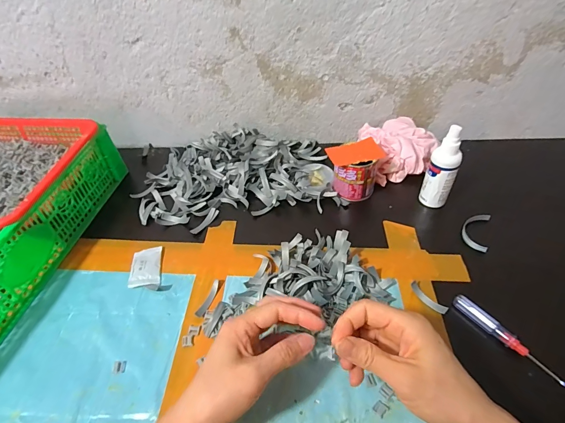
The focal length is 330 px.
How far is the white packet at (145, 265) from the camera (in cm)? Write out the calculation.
Edge pixels: (155, 246), (155, 289)
Real size ≈ 6.0 cm
Apparent size = 289 − 246 = 43 px
Depth = focal length × real size / apparent size = 330 × 6.0 / 43 = 46.0 cm
